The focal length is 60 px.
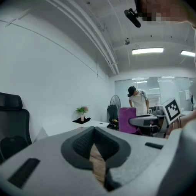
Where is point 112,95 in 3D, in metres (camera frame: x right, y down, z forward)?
(0.757, -0.147, 2.921)

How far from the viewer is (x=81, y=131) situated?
3.26 inches

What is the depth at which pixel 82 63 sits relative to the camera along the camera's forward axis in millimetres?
1313

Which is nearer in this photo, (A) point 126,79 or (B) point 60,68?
(B) point 60,68

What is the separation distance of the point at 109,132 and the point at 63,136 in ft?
0.219

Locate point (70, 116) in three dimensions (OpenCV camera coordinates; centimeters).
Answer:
(-50.8, 35.3, 99.8)

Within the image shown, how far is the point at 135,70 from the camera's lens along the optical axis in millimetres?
2510

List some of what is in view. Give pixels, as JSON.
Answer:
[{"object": "cloth", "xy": [127, 119]}]

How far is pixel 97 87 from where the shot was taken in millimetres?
1911

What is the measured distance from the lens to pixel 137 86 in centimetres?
246.3

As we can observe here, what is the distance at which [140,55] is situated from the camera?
229.9cm

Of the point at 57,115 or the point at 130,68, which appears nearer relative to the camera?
the point at 57,115

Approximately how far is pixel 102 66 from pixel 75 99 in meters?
1.989

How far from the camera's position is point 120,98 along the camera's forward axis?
9.016 feet

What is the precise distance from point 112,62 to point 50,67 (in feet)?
7.173

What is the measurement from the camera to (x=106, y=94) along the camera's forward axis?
2.581 m

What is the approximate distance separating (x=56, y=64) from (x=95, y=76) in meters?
1.256

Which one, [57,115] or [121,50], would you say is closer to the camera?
[57,115]
